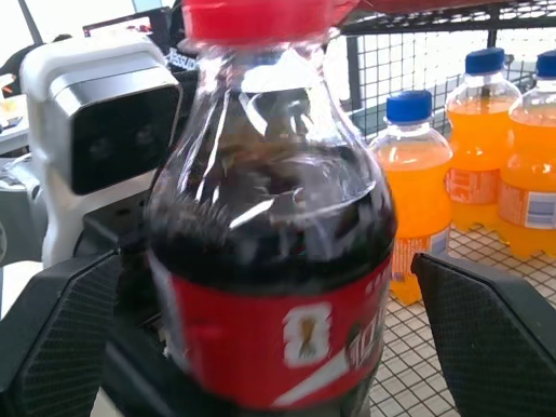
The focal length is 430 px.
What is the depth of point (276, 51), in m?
0.078
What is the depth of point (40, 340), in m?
0.061
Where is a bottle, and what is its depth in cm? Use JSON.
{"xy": [540, 202], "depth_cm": 32.7}
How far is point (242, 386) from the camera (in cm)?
10.1
